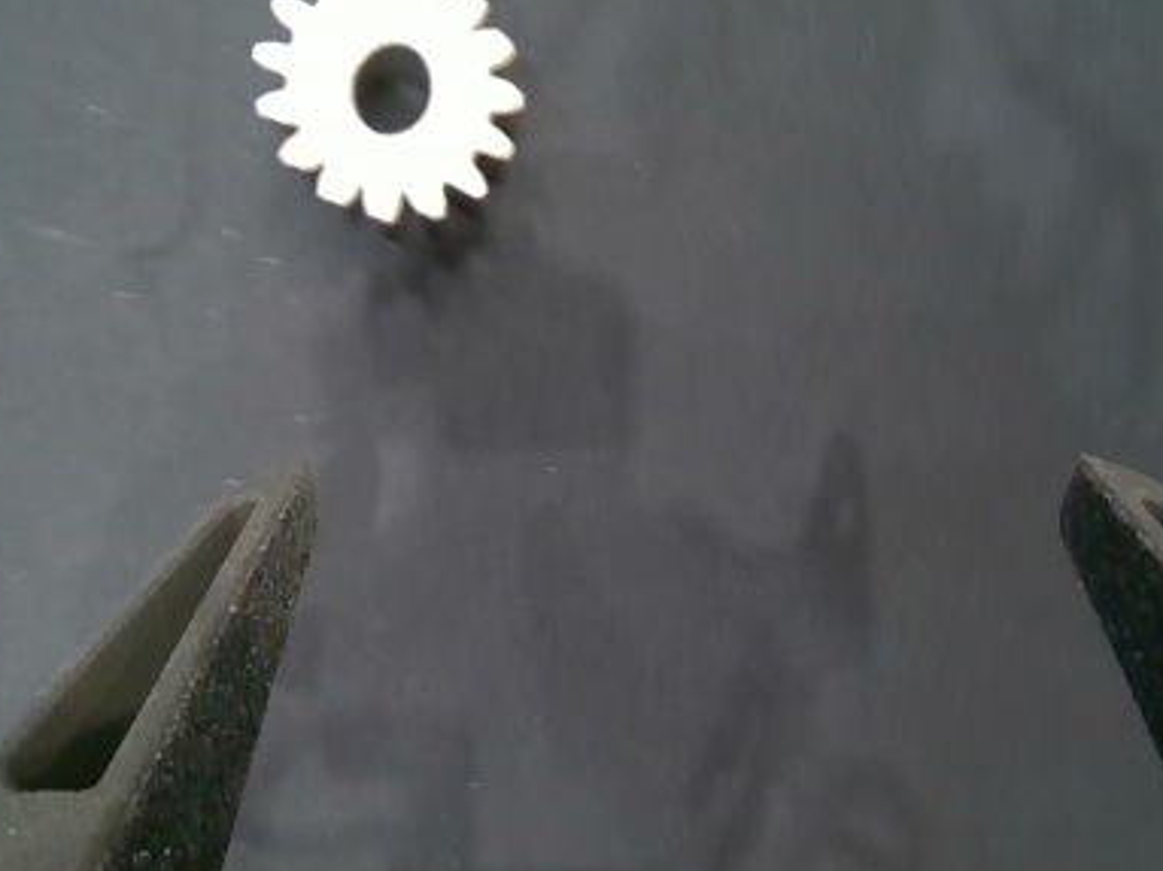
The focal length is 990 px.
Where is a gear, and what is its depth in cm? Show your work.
Pixel: (365, 44)
Endpoints: (259, 106), (523, 106)
Apparent span = 523 − 259 = 264 px
Actual span ≈ 4.4 cm
Distance from the camera = focal length × actual span ÷ apparent span = 990 × 4.4 ÷ 264 = 16.5 cm
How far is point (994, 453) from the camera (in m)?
0.214
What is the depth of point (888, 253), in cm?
20.1
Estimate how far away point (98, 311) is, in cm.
18.8
